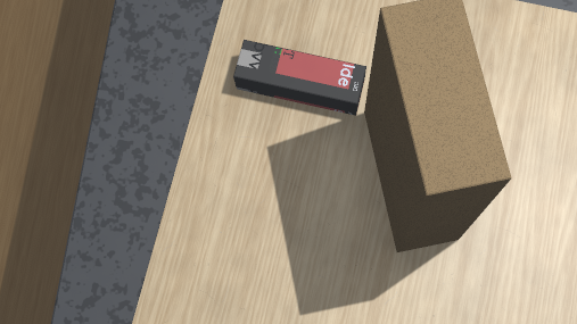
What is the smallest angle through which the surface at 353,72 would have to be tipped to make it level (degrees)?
0
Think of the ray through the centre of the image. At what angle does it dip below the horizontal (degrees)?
75
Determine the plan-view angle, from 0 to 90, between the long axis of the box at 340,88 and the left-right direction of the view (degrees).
14
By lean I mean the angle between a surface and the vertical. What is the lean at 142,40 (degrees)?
90
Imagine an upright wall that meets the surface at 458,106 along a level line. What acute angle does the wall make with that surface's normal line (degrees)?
0
